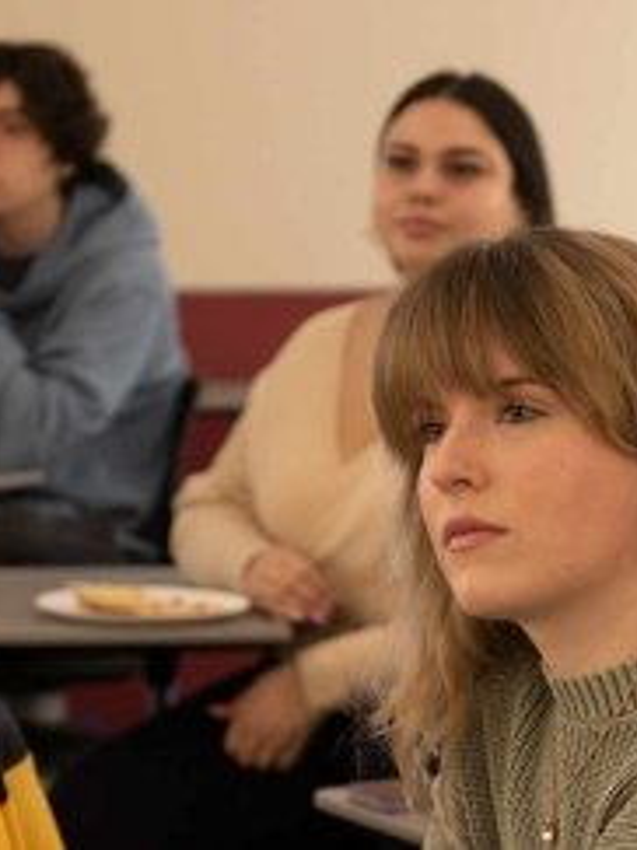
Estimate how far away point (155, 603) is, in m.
3.425
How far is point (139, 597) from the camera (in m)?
3.412
